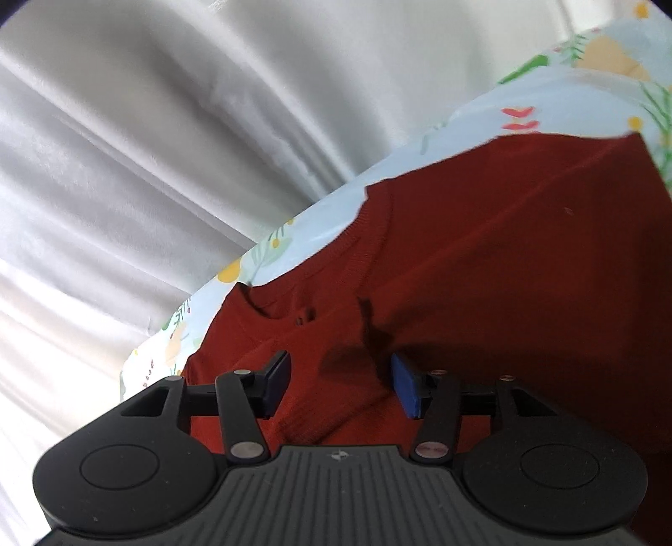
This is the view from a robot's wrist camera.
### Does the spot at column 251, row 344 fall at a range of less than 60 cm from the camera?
Yes

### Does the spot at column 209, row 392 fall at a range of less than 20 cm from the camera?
Yes

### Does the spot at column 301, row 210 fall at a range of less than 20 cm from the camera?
No

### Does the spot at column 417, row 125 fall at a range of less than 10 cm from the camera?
No

